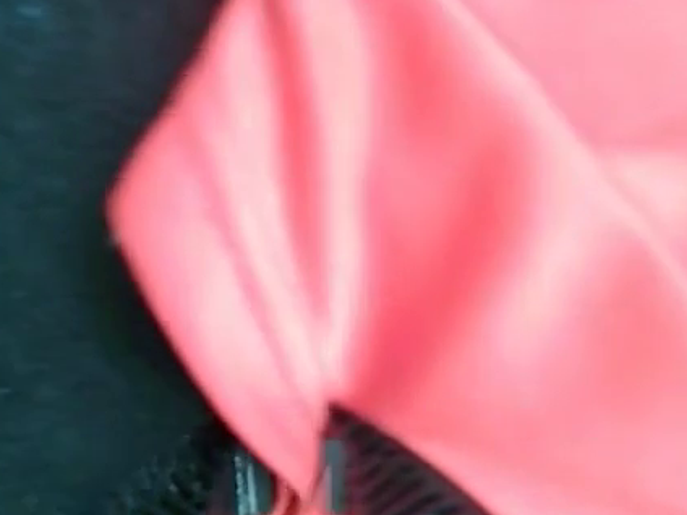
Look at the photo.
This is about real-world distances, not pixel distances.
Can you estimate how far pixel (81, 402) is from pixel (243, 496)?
Roughly 0.032 m.
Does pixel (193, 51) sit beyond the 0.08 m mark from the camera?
Yep.
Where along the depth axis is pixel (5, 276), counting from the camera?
Roughly 0.113 m.
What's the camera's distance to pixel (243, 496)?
Roughly 0.116 m.
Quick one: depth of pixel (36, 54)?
Roughly 0.100 m.
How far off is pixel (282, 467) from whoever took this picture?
Roughly 0.118 m.
